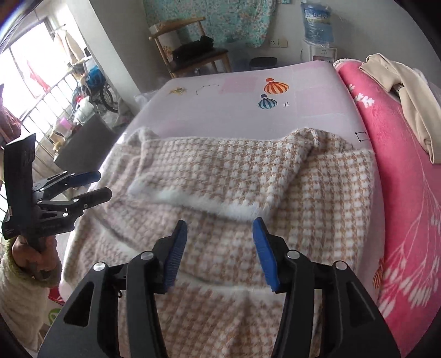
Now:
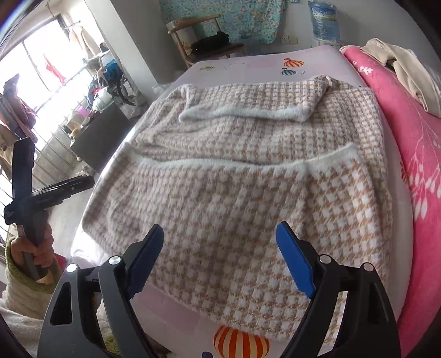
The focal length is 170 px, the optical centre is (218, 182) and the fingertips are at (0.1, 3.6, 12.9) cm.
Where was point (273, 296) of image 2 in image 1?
out of view
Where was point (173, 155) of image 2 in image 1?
[126, 239]
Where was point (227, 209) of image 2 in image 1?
[169, 316]
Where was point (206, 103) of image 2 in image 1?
[158, 168]
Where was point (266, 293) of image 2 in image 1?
out of view
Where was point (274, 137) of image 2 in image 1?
[222, 244]
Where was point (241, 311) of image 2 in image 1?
out of view
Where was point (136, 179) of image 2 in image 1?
[98, 253]
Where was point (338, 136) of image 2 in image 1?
[302, 247]
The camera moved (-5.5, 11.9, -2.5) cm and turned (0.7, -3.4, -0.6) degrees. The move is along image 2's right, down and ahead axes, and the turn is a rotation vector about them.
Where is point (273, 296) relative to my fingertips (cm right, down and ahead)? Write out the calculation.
Same point in image 1: out of view, so can't triangulate
Depth by eye: about 11.7 cm
Right of the camera: about 4.7 cm
Down from the camera: about 9.9 cm
Offset = (right, down, depth) - fingertips = (4.7, 9.9, 11.7) - (0.1, 3.6, 12.9) = (4.6, 6.3, -1.2) cm
Between the fingers? no
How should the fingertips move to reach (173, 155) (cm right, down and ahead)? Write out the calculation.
Same point in image 1: (126, 239)
Lens distortion: too large to triangulate
Depth by eye: about 25.0 cm
Right of the camera: about -6.8 cm
Down from the camera: about -4.1 cm
Offset = (right, down, depth) - fingertips = (-6.8, -4.1, 25.0) - (0.1, 3.6, 12.9) = (-6.9, -7.7, 12.1) cm
Between the fingers? no
